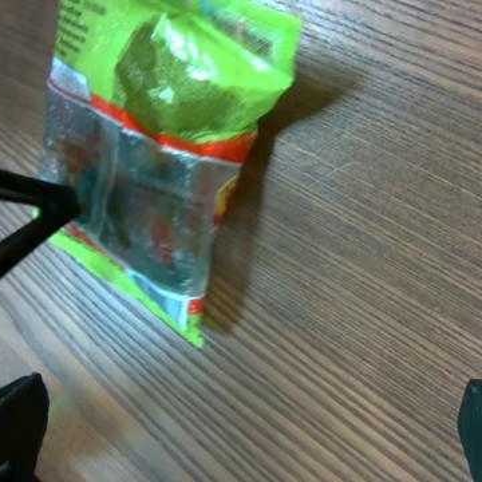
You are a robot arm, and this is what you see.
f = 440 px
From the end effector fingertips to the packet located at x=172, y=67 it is 139 millimetres.
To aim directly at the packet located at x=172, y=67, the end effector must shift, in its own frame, up.
